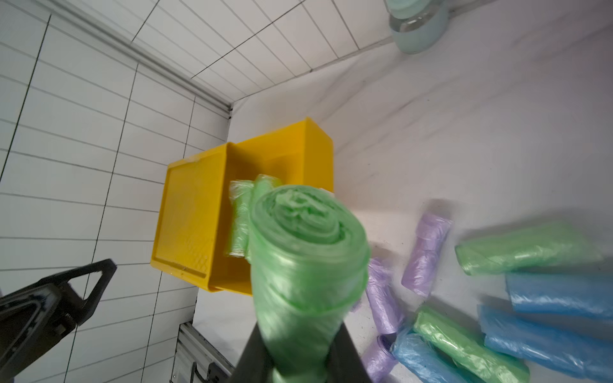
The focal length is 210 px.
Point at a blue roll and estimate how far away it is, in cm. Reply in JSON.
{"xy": [514, 339], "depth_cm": 22.9}
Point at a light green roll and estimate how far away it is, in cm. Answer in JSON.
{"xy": [550, 244], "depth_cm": 22.7}
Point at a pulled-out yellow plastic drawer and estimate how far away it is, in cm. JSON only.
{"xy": [290, 153], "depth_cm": 31.4}
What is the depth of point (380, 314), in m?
0.32
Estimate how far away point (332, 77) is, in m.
0.50
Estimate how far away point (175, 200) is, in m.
0.38
